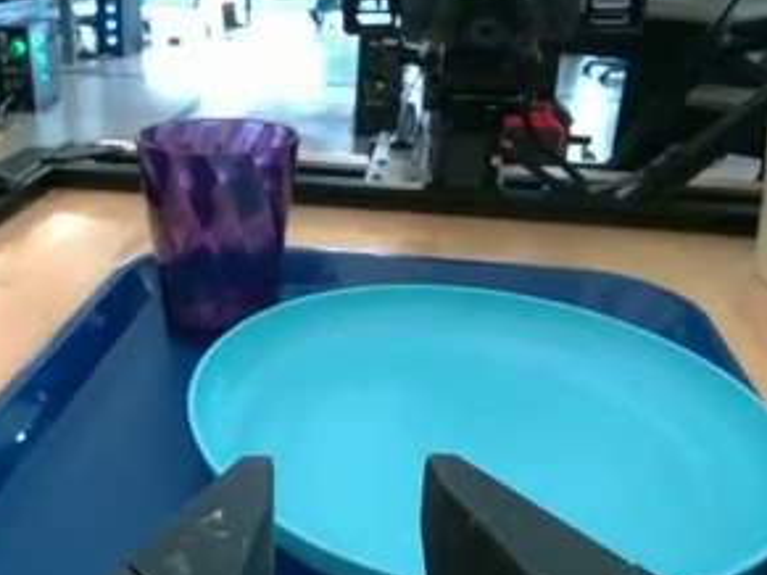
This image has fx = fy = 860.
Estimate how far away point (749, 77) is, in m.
0.867
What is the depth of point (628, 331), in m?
0.428
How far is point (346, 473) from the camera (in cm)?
36.8
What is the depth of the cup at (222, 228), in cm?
46.9
